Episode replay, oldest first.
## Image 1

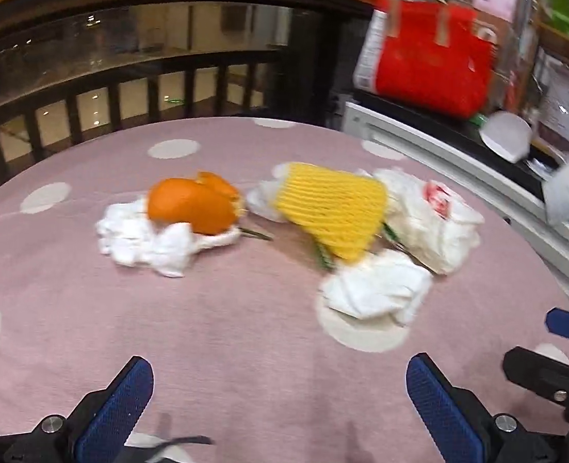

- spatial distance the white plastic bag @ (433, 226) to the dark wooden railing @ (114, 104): 99cm
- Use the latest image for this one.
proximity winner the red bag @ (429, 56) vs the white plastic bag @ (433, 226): the white plastic bag
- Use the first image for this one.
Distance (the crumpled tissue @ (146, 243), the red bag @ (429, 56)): 63cm
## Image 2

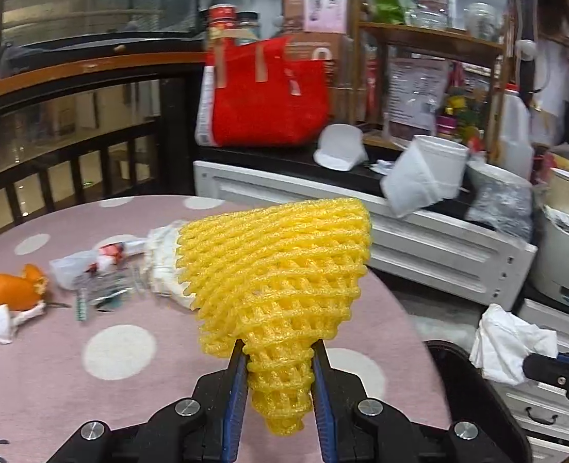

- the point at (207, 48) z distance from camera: 78cm
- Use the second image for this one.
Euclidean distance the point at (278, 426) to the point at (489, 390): 44cm
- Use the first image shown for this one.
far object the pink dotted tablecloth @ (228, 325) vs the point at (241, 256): the point at (241, 256)
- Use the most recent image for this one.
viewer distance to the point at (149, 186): 132cm
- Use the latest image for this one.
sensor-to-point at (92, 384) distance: 20cm
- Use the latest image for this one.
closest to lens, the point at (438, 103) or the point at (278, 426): the point at (278, 426)
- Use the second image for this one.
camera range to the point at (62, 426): 16cm
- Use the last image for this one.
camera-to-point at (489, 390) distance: 36cm
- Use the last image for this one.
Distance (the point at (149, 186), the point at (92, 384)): 125cm
